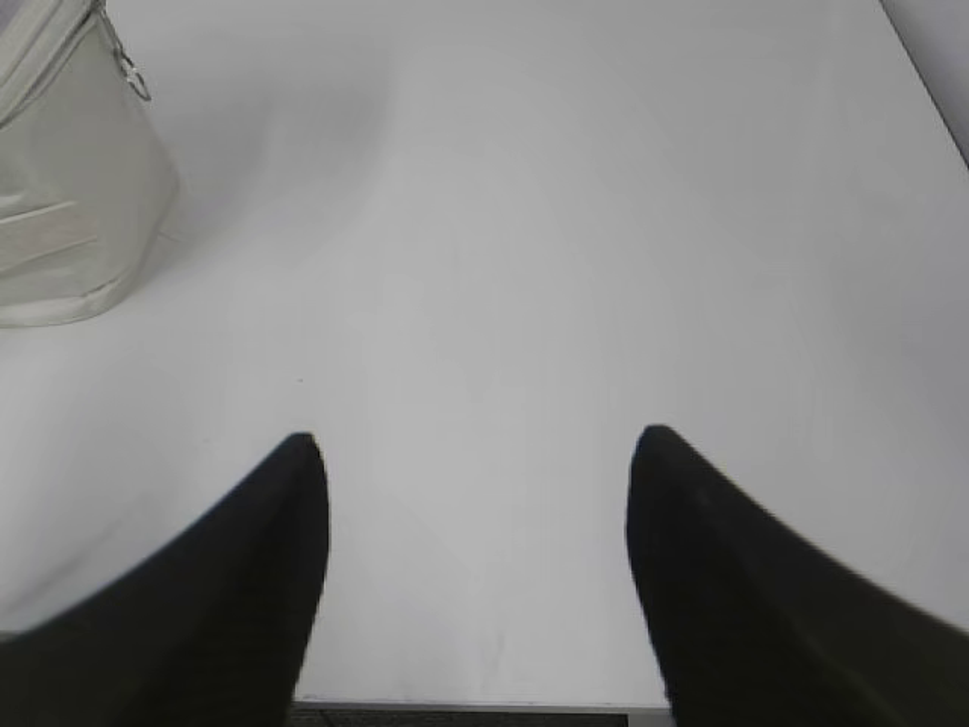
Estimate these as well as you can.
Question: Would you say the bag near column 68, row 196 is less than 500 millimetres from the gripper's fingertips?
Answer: Yes.

